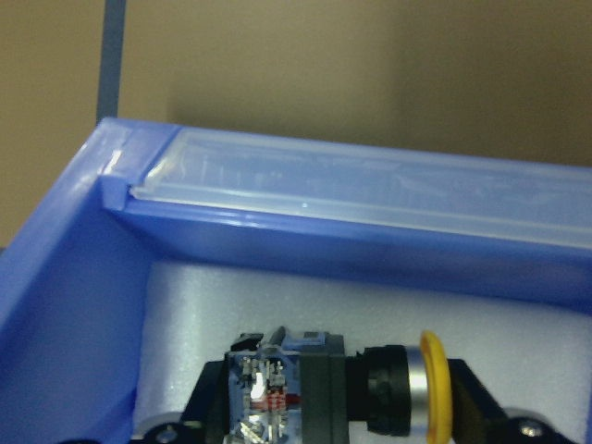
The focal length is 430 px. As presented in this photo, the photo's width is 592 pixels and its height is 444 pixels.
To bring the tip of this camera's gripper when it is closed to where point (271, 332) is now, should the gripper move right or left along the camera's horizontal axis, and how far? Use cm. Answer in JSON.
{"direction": "left", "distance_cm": 2.3}

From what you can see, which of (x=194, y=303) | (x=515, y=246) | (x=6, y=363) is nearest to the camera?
(x=6, y=363)

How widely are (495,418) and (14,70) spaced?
9.32 inches

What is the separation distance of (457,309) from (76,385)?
135mm

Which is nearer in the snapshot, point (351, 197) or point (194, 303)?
point (351, 197)

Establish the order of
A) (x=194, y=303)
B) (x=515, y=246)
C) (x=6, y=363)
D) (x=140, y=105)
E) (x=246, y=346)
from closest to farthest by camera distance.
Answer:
(x=6, y=363)
(x=515, y=246)
(x=246, y=346)
(x=194, y=303)
(x=140, y=105)

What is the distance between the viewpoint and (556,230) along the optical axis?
12.7 cm

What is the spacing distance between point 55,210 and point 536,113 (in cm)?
19.2

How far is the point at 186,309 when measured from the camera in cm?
17.0

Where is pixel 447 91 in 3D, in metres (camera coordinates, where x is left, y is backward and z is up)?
(-0.066, -0.191, 0.059)

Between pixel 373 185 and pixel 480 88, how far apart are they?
0.092 m

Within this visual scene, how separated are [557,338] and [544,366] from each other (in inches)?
0.47

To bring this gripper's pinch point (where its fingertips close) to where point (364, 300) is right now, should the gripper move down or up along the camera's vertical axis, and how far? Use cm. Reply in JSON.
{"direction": "up", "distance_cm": 2.8}

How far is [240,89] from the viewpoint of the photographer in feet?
0.637

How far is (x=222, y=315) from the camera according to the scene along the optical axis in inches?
6.66

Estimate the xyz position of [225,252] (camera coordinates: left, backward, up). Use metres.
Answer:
(0.027, -0.155, -0.010)

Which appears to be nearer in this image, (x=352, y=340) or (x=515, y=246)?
(x=515, y=246)

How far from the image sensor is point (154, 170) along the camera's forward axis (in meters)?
0.133

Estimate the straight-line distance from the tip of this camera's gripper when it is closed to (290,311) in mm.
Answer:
29

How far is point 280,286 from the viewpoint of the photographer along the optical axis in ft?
0.555

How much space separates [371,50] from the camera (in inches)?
7.54

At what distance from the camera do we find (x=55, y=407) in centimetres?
12.1

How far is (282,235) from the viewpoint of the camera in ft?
0.436

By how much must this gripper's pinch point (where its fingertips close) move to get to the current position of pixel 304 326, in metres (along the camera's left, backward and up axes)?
(0.010, -0.008, 0.017)

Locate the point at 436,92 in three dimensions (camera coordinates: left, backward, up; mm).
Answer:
(-61, -191, 59)

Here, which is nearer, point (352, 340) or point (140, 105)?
point (352, 340)
